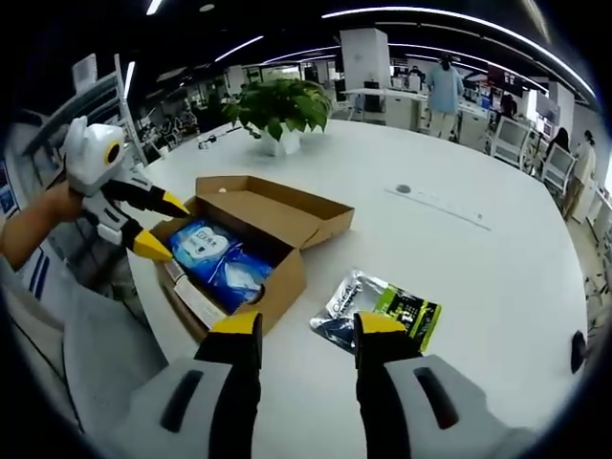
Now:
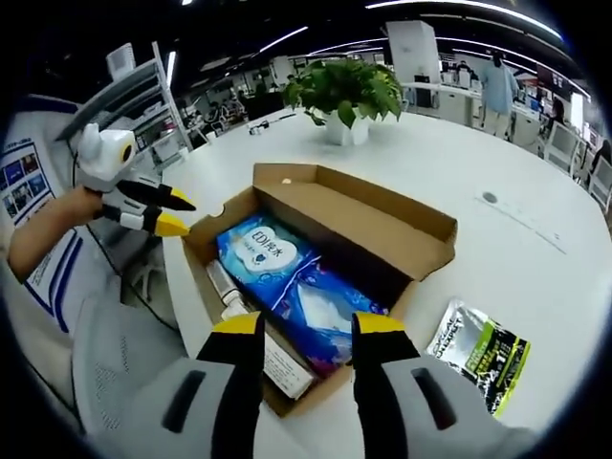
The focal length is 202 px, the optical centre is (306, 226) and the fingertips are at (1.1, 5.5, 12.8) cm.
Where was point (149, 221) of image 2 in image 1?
[127, 238]
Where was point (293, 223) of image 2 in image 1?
[224, 222]
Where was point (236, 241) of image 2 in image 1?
[185, 240]
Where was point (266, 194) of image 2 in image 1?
[206, 202]
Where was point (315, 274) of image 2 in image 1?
[238, 256]
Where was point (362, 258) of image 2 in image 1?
[267, 240]
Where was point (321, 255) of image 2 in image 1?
[242, 242]
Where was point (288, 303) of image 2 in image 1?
[218, 276]
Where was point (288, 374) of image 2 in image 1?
[215, 318]
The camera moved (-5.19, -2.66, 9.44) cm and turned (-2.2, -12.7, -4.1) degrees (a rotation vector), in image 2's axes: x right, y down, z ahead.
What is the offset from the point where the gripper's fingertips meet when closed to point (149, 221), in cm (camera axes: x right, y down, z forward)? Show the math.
In image 1: (127, 238)
Lens distortion: too large to triangulate
Depth ≈ 18.5 cm
Right of the camera ≈ -18.5 cm
Down from the camera ≈ -0.6 cm
Offset = (right, down, depth) - fingertips = (-18.5, -0.6, 18.5) - (1.1, 5.5, 12.8) = (-19.6, -6.1, 5.7) cm
Is that point where the fingertips would close? no
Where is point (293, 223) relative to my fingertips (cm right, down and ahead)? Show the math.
In image 1: (224, 222)
Lens distortion: too large to triangulate
Depth ≈ 28.3 cm
Right of the camera = (x - centre x) × depth / focal length = (293 - 306) × 28.3 / 202 = -1.8 cm
Down from the camera = (y - centre y) × depth / focal length = (223 - 226) × 28.3 / 202 = -0.4 cm
Offset = (right, down, depth) - fingertips = (-1.8, -0.4, 28.3) - (1.1, 5.5, 12.8) = (-2.9, -5.9, 15.5) cm
Is that point where the fingertips would close? no
